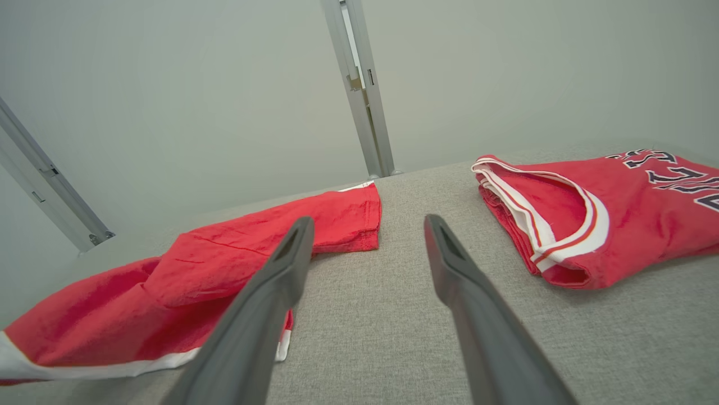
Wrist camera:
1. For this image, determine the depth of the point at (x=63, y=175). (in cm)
Around 85.9 centimeters
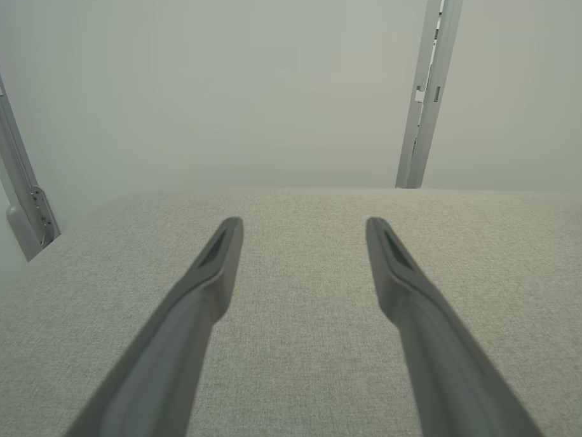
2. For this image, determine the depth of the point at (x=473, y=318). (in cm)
Around 27.2 centimeters
